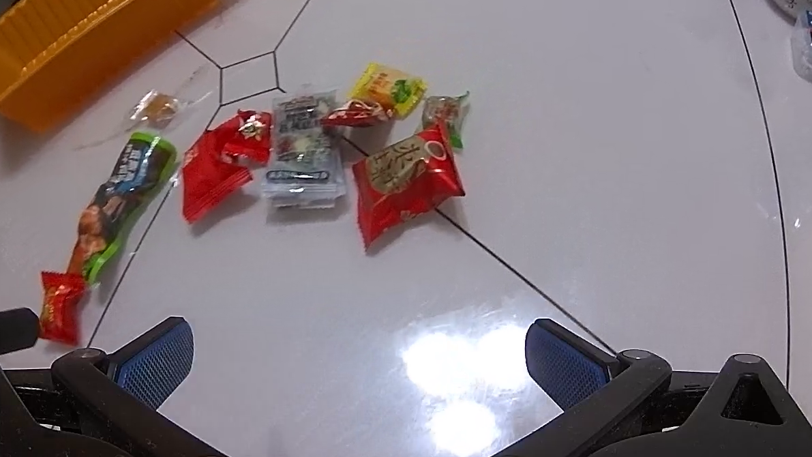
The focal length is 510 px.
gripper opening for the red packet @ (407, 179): 3.8 centimetres
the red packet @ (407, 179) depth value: 25.3 centimetres
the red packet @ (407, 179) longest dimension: 5.7 centimetres
